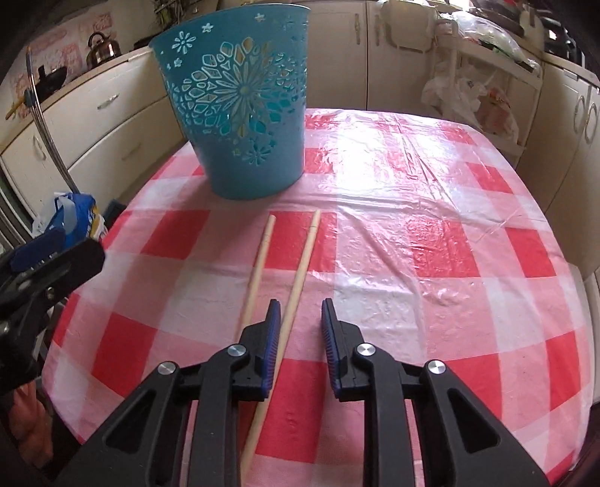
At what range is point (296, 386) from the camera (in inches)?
4.13

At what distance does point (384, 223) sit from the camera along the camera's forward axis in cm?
17.0

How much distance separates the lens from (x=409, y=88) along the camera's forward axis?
66.5 centimetres

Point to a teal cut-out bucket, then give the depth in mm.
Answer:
(240, 105), 127 mm

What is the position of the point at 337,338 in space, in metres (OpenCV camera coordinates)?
(0.014, 0.035, 0.087)

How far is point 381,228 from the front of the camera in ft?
0.548

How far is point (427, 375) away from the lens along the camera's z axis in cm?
6.1

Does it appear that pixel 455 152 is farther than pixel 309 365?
Yes

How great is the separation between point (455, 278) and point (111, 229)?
1.085ft

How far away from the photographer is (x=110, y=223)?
61.6cm

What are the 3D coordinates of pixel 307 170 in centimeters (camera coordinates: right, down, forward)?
(0.6, -8.1, 22.3)

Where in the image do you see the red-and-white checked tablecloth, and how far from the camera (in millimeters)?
(431, 262), 144 millimeters

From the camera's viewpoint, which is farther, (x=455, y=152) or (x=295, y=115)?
(x=455, y=152)

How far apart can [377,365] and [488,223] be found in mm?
183

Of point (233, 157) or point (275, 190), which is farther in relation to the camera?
point (275, 190)

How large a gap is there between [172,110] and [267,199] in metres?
1.418

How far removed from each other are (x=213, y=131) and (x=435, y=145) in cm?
26.8

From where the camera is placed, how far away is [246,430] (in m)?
0.089

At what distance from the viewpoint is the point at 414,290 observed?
0.435 feet
